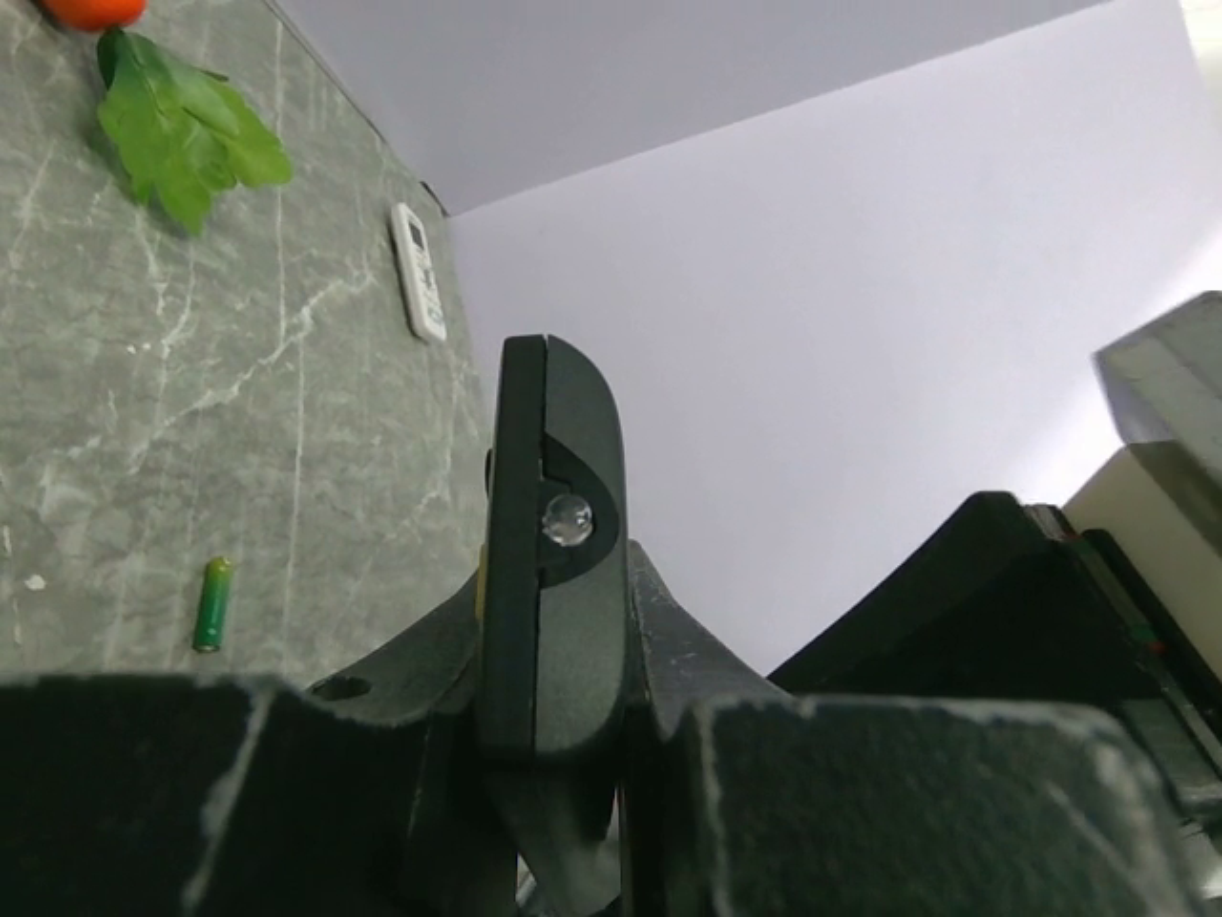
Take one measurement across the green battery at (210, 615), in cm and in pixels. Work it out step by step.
True size: about 4.4 cm
Edge pixels: (205, 653), (220, 558)
Size in the image = sqrt((220 - 205)^2 + (653 - 558)^2) = 96 px
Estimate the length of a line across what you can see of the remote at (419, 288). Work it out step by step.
True size: about 13.4 cm
Edge pixels: (401, 202), (430, 339)
Size in the image = sqrt((430 - 401)^2 + (339 - 202)^2) = 140 px
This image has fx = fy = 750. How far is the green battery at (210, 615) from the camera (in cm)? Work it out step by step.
Distance from the camera = focal length * true size / size in the image = 750 * 4.4 / 96 = 34.4 cm
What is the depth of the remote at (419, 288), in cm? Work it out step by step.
Distance from the camera = focal length * true size / size in the image = 750 * 13.4 / 140 = 71.8 cm
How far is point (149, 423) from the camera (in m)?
0.336
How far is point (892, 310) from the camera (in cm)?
84.6
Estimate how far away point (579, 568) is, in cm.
7.0
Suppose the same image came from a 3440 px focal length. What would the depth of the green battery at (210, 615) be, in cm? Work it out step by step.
Distance from the camera = focal length * true size / size in the image = 3440 * 4.4 / 96 = 157.7 cm
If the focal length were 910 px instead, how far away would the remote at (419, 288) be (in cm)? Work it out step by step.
Distance from the camera = focal length * true size / size in the image = 910 * 13.4 / 140 = 87.1 cm
